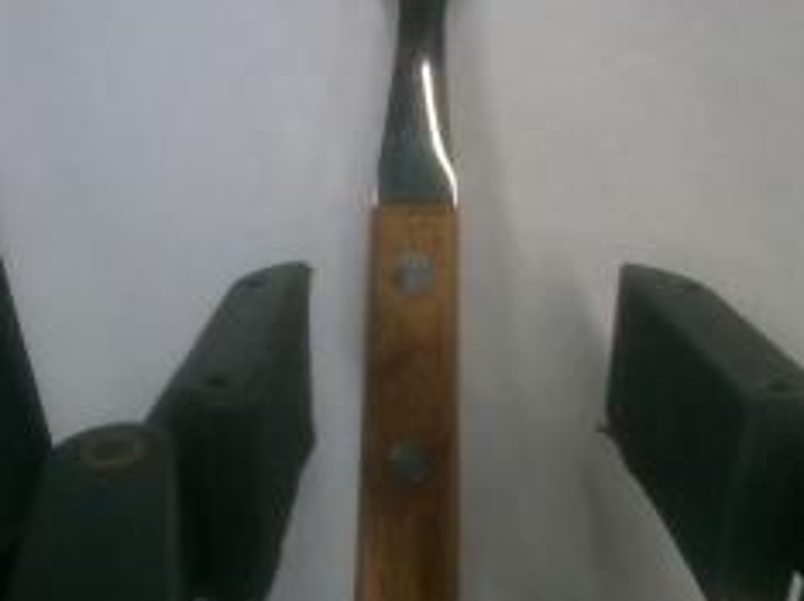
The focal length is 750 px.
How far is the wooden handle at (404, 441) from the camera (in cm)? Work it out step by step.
True span ~ 1.3 cm
Opposite edges: (365, 441), (455, 441)
Span in the image = 455 - 365 = 90 px
Distance from the camera = focal length * true span / span in the image = 750 * 1.3 / 90 = 10.8 cm
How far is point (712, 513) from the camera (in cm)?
7.3
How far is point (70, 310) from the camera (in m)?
0.13
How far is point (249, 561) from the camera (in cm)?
7.3
